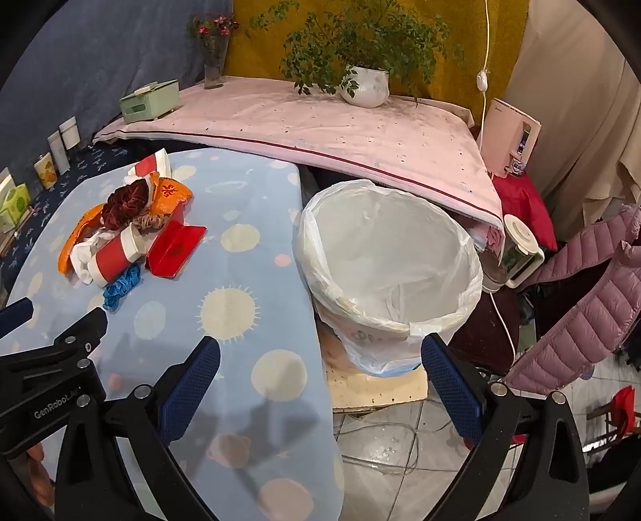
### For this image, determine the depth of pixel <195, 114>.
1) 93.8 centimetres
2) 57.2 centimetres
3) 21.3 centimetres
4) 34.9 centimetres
2

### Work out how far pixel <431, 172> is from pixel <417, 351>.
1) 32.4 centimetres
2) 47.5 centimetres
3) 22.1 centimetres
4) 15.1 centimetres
1

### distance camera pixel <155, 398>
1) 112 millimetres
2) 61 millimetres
2

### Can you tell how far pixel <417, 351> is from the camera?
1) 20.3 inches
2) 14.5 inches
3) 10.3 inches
3

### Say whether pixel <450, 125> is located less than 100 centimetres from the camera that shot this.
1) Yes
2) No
1

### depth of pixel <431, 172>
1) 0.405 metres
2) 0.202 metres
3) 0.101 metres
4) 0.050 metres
1

